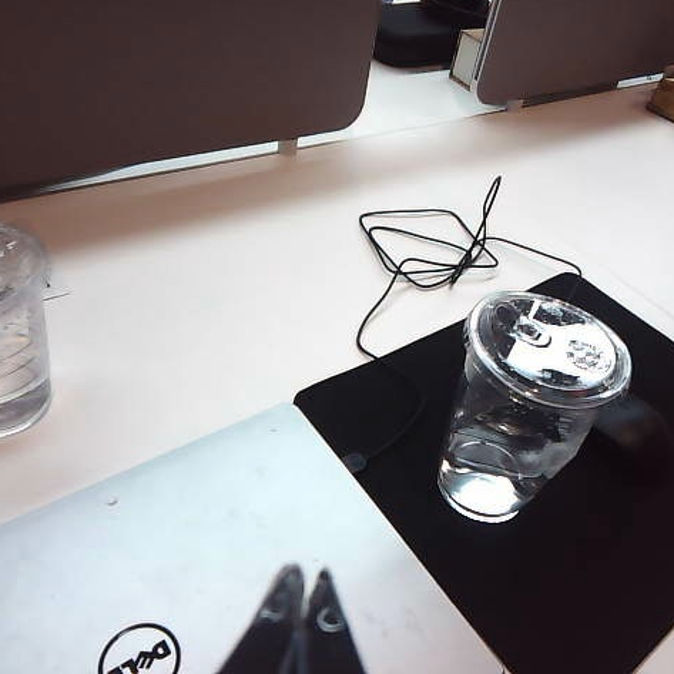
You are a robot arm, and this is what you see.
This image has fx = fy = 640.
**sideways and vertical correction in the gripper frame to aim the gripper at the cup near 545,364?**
The alignment correction needed for the cup near 545,364 in the tool frame is 0.102 meters to the right and 0.108 meters down.

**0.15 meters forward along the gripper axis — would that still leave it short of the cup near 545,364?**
yes

